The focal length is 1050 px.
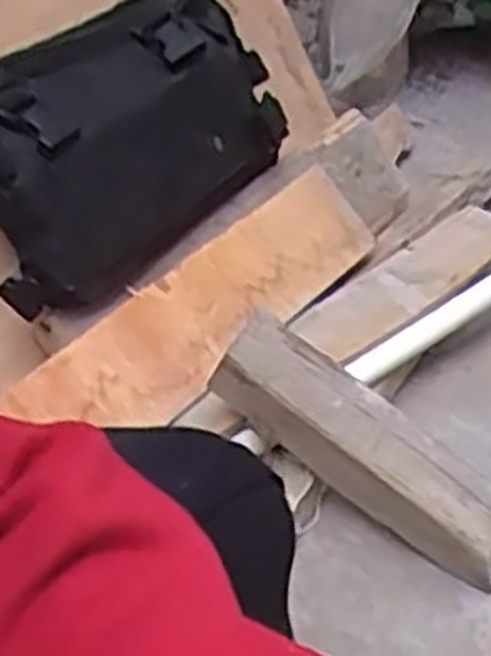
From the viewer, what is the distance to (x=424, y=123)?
1.101 metres

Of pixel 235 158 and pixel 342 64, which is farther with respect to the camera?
pixel 342 64

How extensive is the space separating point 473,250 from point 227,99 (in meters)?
0.235

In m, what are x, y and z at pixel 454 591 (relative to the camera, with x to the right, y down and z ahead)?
(0.151, 0.190, 0.738)

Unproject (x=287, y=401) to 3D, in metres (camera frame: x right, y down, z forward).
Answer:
(0.028, 0.050, 0.704)

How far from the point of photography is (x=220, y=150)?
0.843 metres

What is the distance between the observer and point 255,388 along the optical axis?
709 mm

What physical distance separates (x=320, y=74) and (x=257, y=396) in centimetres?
48.2

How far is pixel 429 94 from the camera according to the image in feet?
3.723

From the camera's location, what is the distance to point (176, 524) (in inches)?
14.41

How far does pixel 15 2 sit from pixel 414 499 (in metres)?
0.461

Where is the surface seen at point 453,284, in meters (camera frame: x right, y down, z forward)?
(0.168, -0.035, 0.844)

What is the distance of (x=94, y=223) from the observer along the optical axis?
0.760 metres

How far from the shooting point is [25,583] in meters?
0.316

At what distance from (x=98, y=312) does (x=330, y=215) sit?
0.223 metres

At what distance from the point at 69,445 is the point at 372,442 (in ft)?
1.187

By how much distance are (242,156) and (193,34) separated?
9.9 cm

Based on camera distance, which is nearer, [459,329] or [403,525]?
[403,525]

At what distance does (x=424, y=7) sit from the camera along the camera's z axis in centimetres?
107.6

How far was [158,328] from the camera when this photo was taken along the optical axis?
2.630 ft

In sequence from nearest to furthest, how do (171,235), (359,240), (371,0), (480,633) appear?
(480,633) → (171,235) → (359,240) → (371,0)

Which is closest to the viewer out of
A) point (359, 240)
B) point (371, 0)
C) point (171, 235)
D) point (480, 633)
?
point (480, 633)

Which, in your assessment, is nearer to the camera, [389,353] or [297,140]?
[389,353]
